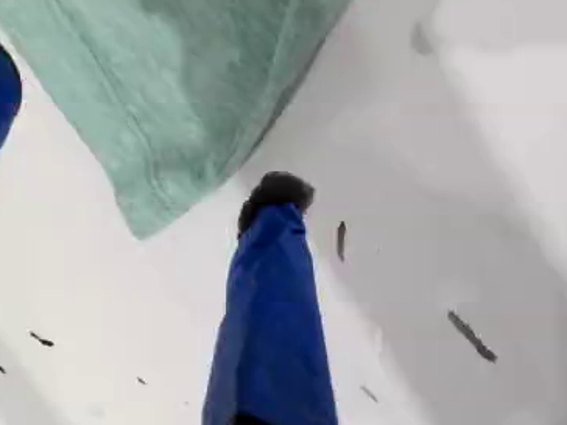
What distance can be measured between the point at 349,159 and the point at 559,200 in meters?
0.046

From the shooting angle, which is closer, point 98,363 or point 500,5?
point 500,5

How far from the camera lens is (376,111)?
0.171 m

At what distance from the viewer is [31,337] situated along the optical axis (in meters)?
0.265

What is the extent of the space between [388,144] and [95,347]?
0.433 feet

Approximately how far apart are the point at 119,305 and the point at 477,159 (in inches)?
4.90

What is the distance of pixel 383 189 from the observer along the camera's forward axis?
0.179 metres

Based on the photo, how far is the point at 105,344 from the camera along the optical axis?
0.818 feet

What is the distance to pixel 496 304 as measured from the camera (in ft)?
0.583

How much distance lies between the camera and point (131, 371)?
0.248 meters

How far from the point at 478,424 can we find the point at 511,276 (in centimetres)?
4.5

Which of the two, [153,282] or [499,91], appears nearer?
[499,91]

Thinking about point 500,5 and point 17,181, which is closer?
point 500,5

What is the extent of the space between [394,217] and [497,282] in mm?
27

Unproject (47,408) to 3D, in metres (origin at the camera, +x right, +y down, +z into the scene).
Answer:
(-0.088, 0.073, 0.279)

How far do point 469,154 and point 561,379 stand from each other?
58 millimetres

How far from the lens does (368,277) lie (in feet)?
0.626

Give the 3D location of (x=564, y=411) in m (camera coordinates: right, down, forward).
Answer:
(0.066, 0.047, 0.182)

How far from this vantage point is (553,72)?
15.1 cm

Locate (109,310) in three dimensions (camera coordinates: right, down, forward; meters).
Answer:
(-0.056, 0.031, 0.241)

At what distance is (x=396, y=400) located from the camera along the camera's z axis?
204 millimetres
